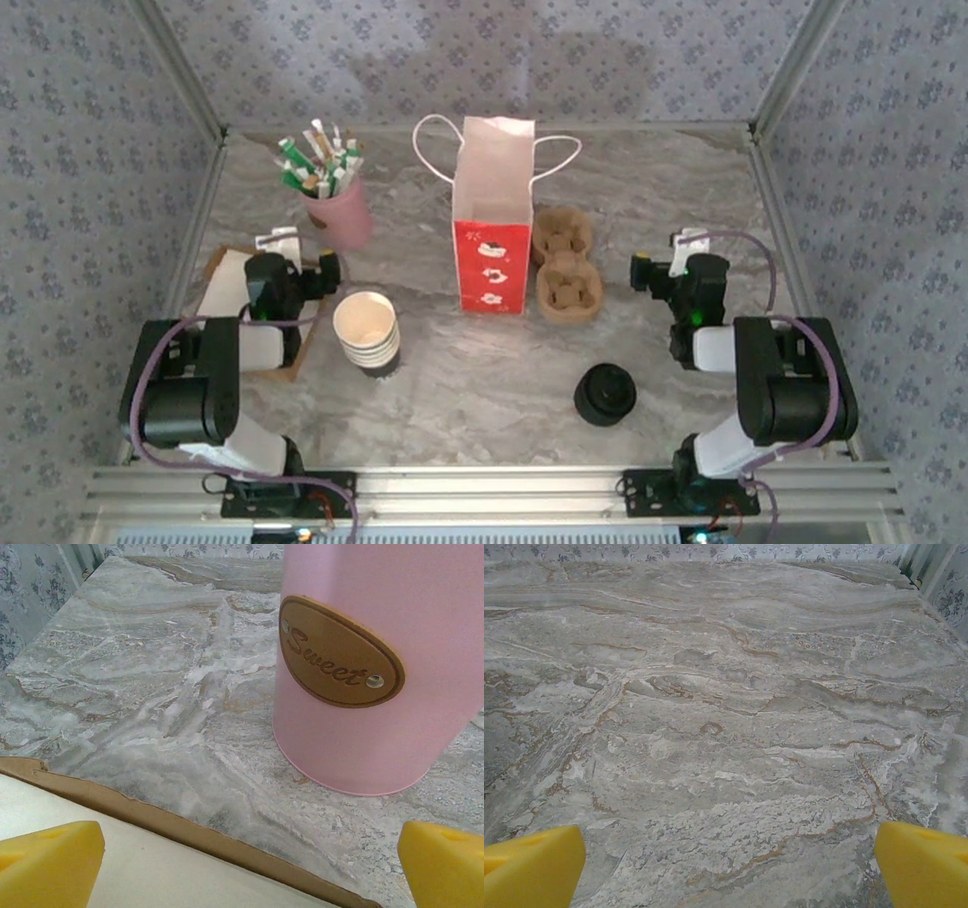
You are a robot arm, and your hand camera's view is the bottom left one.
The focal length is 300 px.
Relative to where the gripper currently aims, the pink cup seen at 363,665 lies 3.9 cm right and 4.6 cm up.
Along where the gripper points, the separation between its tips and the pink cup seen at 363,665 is 3.3 cm.
